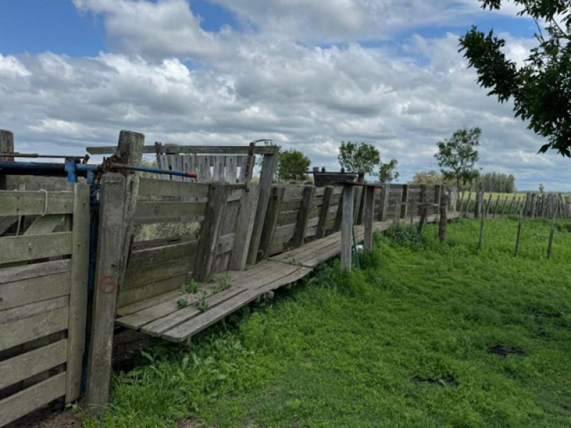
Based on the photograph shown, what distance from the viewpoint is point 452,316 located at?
6824 millimetres

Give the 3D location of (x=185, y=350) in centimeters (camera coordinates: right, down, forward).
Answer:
(-102, 139, 456)

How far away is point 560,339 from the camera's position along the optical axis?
621cm

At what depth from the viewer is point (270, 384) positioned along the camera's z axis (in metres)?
4.32

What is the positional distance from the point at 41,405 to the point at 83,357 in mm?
471

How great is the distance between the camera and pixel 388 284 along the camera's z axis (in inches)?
318

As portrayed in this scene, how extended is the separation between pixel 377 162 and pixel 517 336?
26664 mm

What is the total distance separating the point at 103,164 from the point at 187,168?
4372 mm

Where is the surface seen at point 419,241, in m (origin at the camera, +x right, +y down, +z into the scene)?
(3.70, 0.76, 12.36)

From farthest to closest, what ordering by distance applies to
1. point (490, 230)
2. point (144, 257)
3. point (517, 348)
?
point (490, 230), point (517, 348), point (144, 257)

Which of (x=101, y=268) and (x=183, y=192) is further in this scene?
(x=183, y=192)

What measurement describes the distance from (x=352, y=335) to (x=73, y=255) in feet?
11.5

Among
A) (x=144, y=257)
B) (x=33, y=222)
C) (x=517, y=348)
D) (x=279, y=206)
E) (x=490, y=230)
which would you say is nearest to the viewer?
(x=33, y=222)

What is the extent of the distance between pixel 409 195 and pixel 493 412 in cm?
1493

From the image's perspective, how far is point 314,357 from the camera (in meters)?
4.99

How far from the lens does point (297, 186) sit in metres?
8.59

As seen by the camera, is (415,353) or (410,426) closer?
(410,426)

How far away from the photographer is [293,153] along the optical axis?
31359 mm

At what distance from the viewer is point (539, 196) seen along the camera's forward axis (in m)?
24.4

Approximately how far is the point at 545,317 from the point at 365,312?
3032 mm

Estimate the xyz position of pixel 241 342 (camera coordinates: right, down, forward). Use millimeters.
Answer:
(-498, 1453, 5070)

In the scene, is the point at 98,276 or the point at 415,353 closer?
the point at 98,276

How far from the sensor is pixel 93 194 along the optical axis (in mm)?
3779
